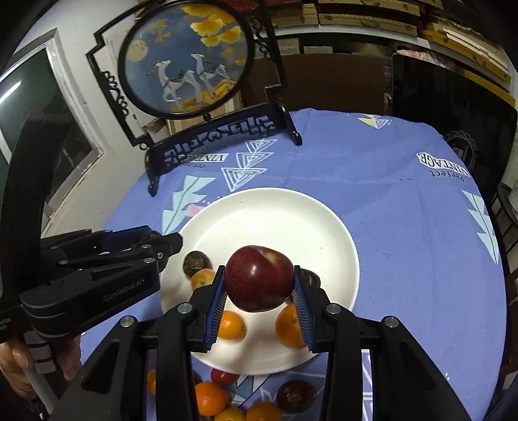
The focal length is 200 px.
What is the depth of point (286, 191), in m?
0.292
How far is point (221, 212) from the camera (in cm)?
31.1
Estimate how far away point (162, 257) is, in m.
0.139
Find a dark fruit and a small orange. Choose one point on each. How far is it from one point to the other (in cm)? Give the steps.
Dark fruit: pixel (259, 275), depth ≈ 9.7 cm
Small orange: pixel (288, 334), depth ≈ 16.7 cm
Difference in the image plane ≈ 8.5 cm
Depth difference = 16.7 - 9.7 = 7.0 cm
Distance = √(difference in the image plane² + depth difference²) = √(8.5² + 7.0²) = 11.0 cm
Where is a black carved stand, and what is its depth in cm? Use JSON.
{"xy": [265, 119], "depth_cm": 44.8}
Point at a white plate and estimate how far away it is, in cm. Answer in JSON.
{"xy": [290, 222], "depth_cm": 28.7}
